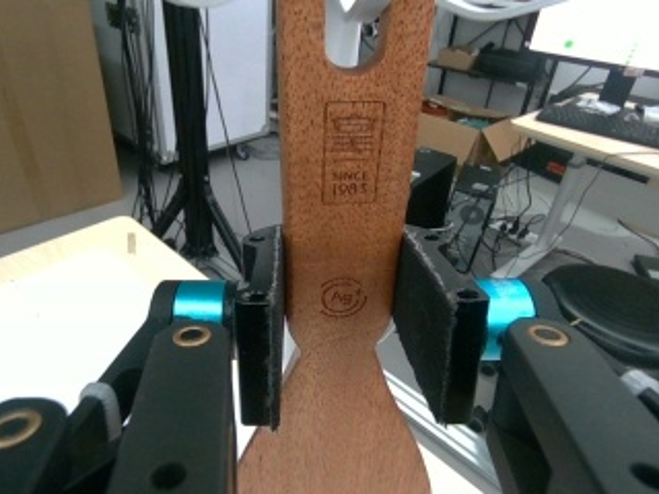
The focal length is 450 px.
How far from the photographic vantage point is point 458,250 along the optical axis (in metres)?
1.695

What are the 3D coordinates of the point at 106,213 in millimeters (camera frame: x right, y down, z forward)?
(-1036, -158, 1996)

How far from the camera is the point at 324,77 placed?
0.076m

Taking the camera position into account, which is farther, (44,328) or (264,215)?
(264,215)

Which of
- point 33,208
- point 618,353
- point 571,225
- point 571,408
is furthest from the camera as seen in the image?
point 571,225

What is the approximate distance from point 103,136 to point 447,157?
4.810ft

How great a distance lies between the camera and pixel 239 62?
7.522 feet

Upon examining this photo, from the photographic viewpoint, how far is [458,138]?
2370 mm

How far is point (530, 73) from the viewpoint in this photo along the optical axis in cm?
249.9

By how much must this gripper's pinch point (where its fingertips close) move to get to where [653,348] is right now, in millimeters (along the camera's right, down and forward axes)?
(617, 189, 789)

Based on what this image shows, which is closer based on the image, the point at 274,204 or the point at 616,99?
the point at 616,99

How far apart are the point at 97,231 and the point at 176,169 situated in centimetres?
165.8

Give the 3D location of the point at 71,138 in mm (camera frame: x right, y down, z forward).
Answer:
(-1087, -456, 1794)

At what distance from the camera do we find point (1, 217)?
174.9 cm

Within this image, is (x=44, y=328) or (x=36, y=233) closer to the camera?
(x=44, y=328)

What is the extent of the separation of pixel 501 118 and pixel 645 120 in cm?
117.9

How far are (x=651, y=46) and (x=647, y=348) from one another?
3.002ft

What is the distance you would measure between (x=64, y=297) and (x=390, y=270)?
0.627 m

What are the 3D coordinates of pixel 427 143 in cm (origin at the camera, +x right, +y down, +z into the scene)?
(53.4, -57.4, 251.7)

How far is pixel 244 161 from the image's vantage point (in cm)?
258.5

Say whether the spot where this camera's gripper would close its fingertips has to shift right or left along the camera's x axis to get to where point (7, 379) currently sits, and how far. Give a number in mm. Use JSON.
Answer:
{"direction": "left", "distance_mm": 362}

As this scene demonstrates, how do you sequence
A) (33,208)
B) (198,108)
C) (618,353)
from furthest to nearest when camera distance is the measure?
(33,208) > (198,108) > (618,353)

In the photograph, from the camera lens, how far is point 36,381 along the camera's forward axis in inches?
18.66

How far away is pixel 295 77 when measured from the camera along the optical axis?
76 millimetres

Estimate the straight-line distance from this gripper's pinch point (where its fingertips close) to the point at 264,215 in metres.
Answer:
2.022

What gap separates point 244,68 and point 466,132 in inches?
47.17

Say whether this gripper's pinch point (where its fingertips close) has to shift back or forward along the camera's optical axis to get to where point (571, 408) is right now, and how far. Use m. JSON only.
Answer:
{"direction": "back", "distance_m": 0.058}
